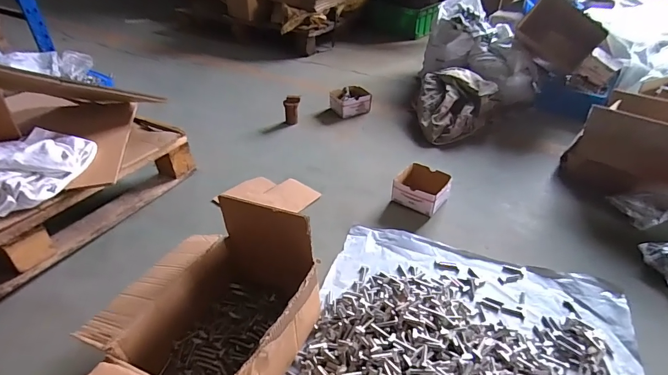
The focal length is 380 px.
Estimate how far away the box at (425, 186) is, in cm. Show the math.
Edge pixels: (395, 177), (447, 199)
Real size ≈ 18.3 cm
Apparent size = sqrt((447 - 395)^2 + (199 - 177)^2) = 56 px
Distance = focal length * real size / apparent size = 380 * 18.3 / 56 = 124.2 cm
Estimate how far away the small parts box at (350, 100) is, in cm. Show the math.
Edge pixels: (329, 101), (371, 101)
Real size ≈ 20.4 cm
Apparent size = 371 - 329 = 42 px
Distance = focal length * real size / apparent size = 380 * 20.4 / 42 = 184.6 cm
